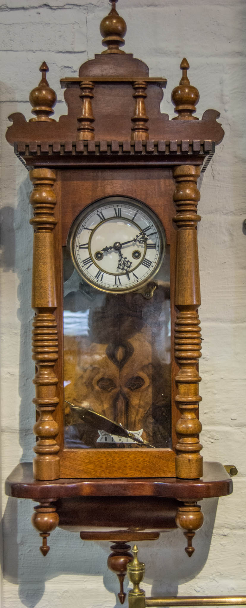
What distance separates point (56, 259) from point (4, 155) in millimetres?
364

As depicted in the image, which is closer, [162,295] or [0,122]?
[162,295]

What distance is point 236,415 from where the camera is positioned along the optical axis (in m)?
1.21

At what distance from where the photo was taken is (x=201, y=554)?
47.4 inches

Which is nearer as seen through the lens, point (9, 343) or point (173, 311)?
point (173, 311)

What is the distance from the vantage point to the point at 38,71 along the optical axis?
4.03ft

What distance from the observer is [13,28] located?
124 centimetres

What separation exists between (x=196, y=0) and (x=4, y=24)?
41cm

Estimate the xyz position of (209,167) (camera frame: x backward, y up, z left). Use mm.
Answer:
(-1222, 284, -181)

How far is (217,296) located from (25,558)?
2.21 ft

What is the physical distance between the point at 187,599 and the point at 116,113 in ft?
2.98

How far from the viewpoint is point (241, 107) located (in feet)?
4.00

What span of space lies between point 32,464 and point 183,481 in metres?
0.34

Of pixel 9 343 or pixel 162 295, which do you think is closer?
pixel 162 295

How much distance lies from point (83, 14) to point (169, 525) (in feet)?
3.38

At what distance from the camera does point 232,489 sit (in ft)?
3.23

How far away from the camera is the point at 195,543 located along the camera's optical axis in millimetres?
1205

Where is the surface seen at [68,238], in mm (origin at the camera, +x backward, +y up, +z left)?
(-996, 111, 92)

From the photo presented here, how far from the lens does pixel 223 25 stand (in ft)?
4.02

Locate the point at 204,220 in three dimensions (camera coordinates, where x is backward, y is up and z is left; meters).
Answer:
(-1.22, 0.17, -0.17)

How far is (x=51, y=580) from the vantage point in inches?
47.8
